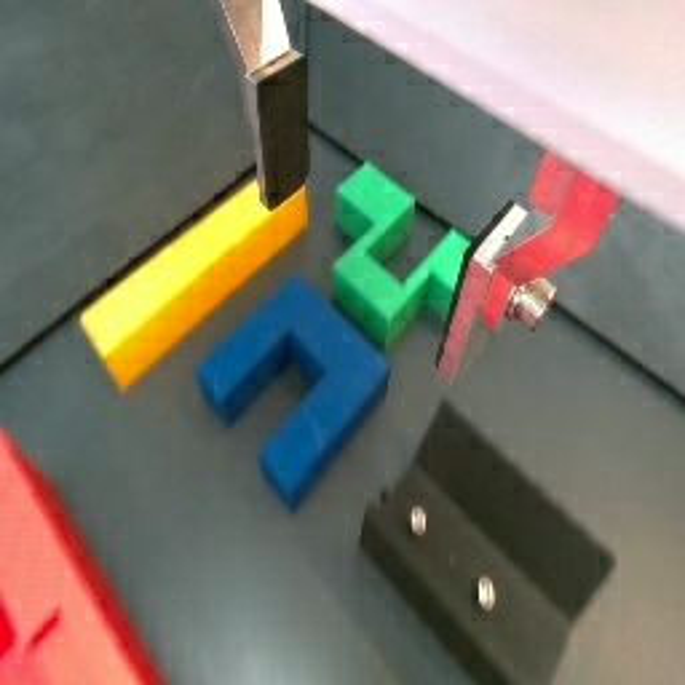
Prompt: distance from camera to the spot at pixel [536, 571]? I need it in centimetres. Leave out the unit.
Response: 26

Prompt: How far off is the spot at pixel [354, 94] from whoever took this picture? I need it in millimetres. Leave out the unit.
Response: 454

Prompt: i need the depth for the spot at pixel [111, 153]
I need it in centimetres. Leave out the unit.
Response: 36

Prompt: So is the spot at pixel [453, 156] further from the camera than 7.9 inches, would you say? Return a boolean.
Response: true

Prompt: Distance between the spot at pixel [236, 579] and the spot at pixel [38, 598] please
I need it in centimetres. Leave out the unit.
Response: 10

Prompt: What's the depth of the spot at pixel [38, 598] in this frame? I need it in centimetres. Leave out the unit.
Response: 21

